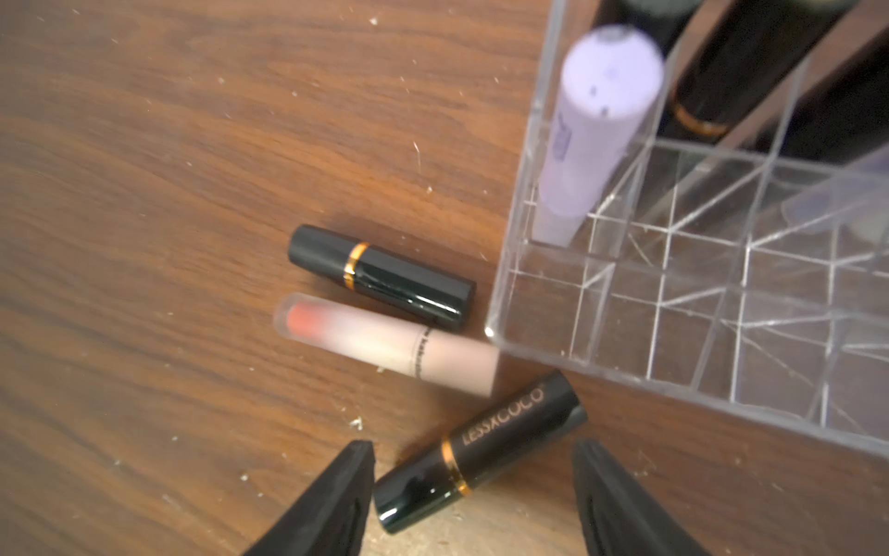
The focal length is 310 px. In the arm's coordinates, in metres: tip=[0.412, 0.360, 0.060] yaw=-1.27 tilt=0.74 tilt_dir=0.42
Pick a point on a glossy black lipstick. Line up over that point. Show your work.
Glossy black lipstick: at (480, 453)
Where the gripper would land: (465, 445)
Gap right in the image ≈ 0.006 m
Gap up in the image ≈ -0.002 m
Image right, in the arm's axes = (cos(yaw), sin(yaw)) = (cos(-1.27), sin(-1.27)) = (0.296, -0.955)
Image up, in the arm's axes = (-sin(yaw), cos(yaw)) = (0.955, 0.296)
Move = gap right × image right + gap up × image up = 0.006 × (0.296, -0.955) + (-0.002) × (0.955, 0.296) = (0.000, -0.006) m
New position = tip + move = (0.412, 0.360) + (0.000, -0.006) = (0.412, 0.354) m
Length of the move = √(0.000² + (-0.006)²) = 0.006 m
Lined up before the move (within 0.02 m)? 0.006 < 0.02, so yes
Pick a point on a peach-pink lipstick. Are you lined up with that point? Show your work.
Peach-pink lipstick: at (390, 342)
Where the gripper would land: (465, 445)
Gap right in the image ≈ -0.029 m
Gap up in the image ≈ 0.033 m
Image right, in the arm's axes = (cos(yaw), sin(yaw)) = (cos(-1.27), sin(-1.27)) = (0.296, -0.955)
Image up, in the arm's axes = (-sin(yaw), cos(yaw)) = (0.955, 0.296)
Move = gap right × image right + gap up × image up = -0.029 × (0.296, -0.955) + 0.033 × (0.955, 0.296) = (0.023, 0.037) m
New position = tip + move = (0.412, 0.360) + (0.023, 0.037) = (0.435, 0.397) m
Length of the move = √(0.023² + 0.037²) = 0.044 m
Lined up (within 0.02 m)? 0.044 ≥ 0.02, so no
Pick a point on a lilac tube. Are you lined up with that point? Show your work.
Lilac tube: at (596, 124)
Where the gripper would land: (465, 445)
Gap right in the image ≈ 0.033 m
Gap up in the image ≈ 0.069 m
Image right, in the arm's axes = (cos(yaw), sin(yaw)) = (cos(-1.27), sin(-1.27)) = (0.296, -0.955)
Image up, in the arm's axes = (-sin(yaw), cos(yaw)) = (0.955, 0.296)
Move = gap right × image right + gap up × image up = 0.033 × (0.296, -0.955) + 0.069 × (0.955, 0.296) = (0.076, -0.011) m
New position = tip + move = (0.412, 0.360) + (0.076, -0.011) = (0.488, 0.349) m
Length of the move = √(0.076² + (-0.011)²) = 0.077 m
Lined up (within 0.02 m)? 0.077 ≥ 0.02, so no
